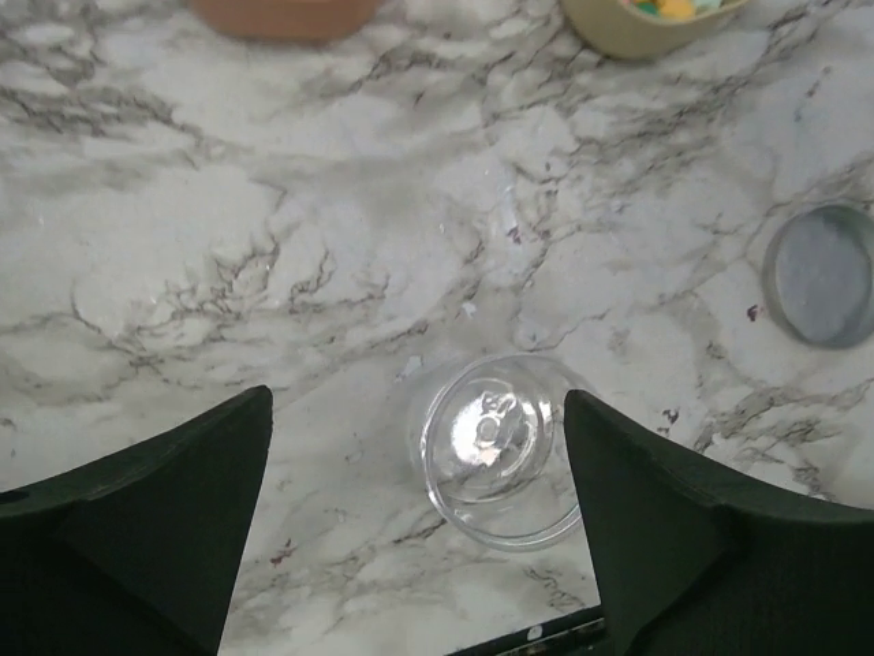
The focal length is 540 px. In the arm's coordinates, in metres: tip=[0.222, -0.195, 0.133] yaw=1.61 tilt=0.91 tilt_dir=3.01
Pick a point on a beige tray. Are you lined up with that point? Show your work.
Beige tray: at (615, 28)
Where the gripper would land if lowered vertically: (376, 376)
Offset right in the image ≈ 0.116 m
Offset up in the image ≈ 0.174 m
Image right, in the arm's axes = (cos(yaw), sin(yaw)) = (cos(1.61), sin(1.61)) = (-0.039, 0.999)
Image up, in the arm's axes = (-sin(yaw), cos(yaw)) = (-0.999, -0.039)
Move = offset right · image right + offset up · image up = 0.116 · (-0.039, 0.999) + 0.174 · (-0.999, -0.039) = (-0.178, 0.109) m
New position = tip + move = (0.222, -0.195) + (-0.178, 0.109) = (0.044, -0.086) m
Length of the move = √((-0.178)² + 0.109²) = 0.209 m
Lined up (within 0.02 m)? 0.209 ≥ 0.02, so no
